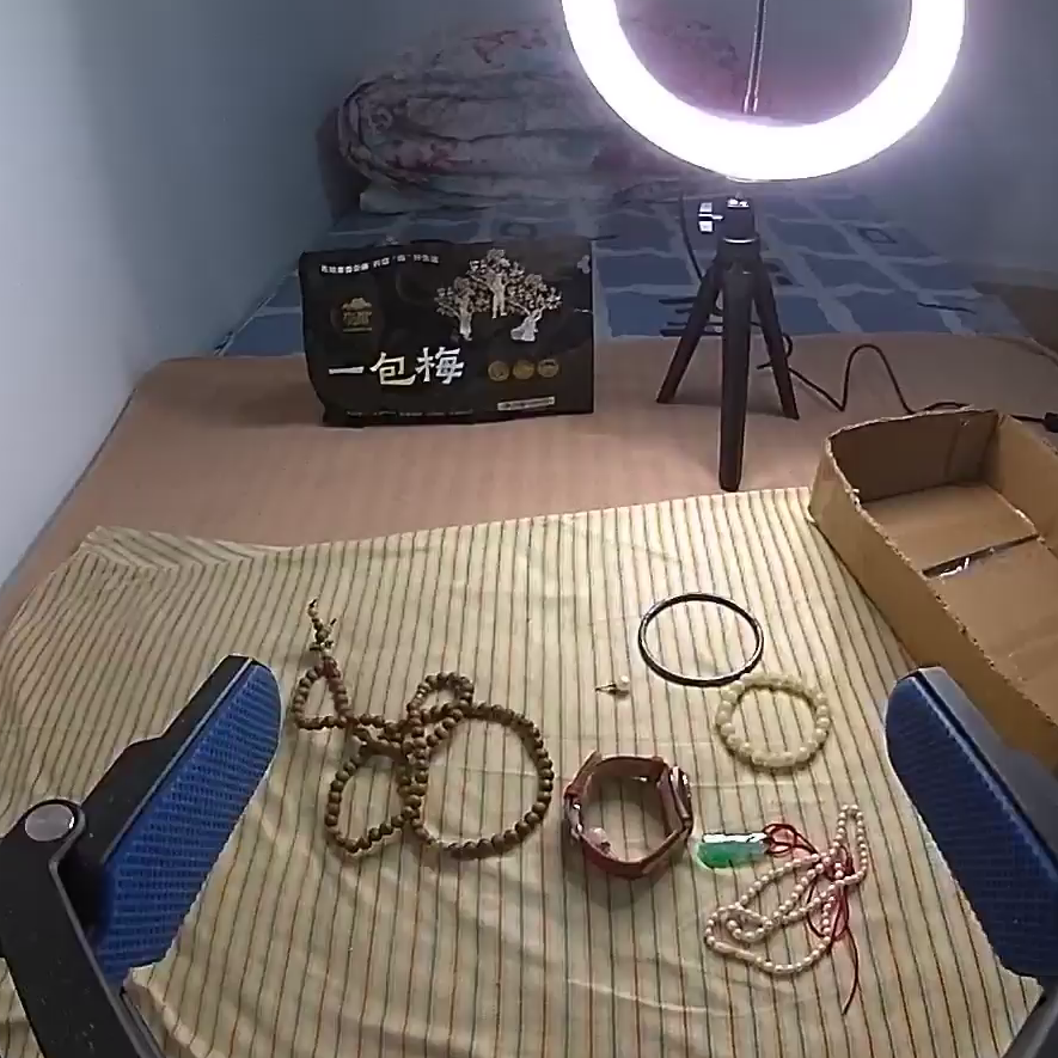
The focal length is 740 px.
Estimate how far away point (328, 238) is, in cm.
114.4
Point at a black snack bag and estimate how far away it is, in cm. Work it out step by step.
Pixel: (450, 334)
Endpoints: (302, 336), (593, 326)
Size in the image = sqrt((593 - 302)^2 + (336 - 326)^2) = 291 px
True size: about 23.2 cm
Distance from the camera = focal length * true size / size in the image = 740 * 23.2 / 291 = 59.0 cm
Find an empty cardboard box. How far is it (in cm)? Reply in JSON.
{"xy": [1015, 567], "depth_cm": 42.1}
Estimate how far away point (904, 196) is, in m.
1.68
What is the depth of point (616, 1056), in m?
0.21
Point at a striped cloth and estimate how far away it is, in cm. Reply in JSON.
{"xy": [452, 1043], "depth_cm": 21.7}
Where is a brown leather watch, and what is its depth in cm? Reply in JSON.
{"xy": [628, 813], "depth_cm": 30.9}
